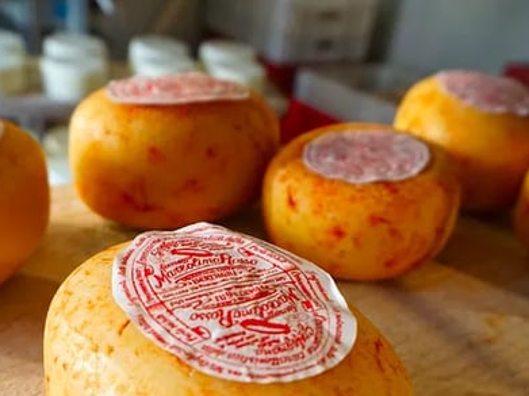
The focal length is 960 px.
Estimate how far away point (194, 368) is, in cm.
38.1
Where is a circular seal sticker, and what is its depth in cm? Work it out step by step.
Position in the image: (232, 304)
Opposite edges: (112, 266), (353, 342)
Size in pixels = sqrt((353 - 112)**2 + (342 - 266)**2) = 253 px
True size ~ 10.8 cm
Distance = focal length * true size / size in pixels = 960 * 10.8 / 253 = 41.0 cm
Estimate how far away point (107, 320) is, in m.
0.404
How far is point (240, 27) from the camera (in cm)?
132.7
